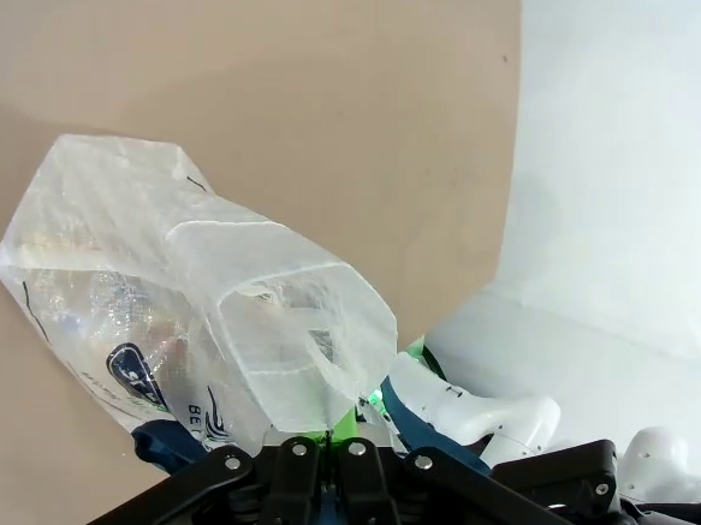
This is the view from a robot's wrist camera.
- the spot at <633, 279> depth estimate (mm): 1076
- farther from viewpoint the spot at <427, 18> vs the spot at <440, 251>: spot at <440, 251>
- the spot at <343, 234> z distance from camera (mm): 500
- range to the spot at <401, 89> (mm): 491
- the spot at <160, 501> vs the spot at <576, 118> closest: spot at <160, 501>
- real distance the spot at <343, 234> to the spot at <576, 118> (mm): 890
